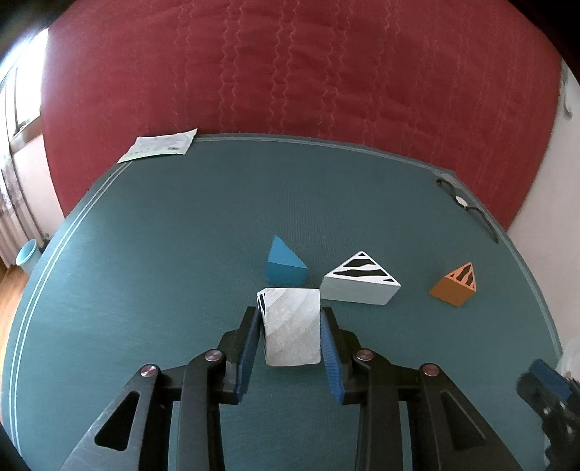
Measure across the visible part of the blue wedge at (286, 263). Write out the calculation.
True size ~ 2.7 cm
Opposite edges: (267, 259), (307, 268)
Size in the image = sqrt((307 - 267)**2 + (268 - 259)**2) = 41 px
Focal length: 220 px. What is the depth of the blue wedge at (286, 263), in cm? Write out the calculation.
Distance = focal length * true size / size in the image = 220 * 2.7 / 41 = 14.5 cm
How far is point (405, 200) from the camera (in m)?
0.291
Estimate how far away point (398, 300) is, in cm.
17.3
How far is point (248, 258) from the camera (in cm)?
18.6
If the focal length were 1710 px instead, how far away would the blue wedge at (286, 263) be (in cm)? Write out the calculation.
Distance = focal length * true size / size in the image = 1710 * 2.7 / 41 = 112.6 cm
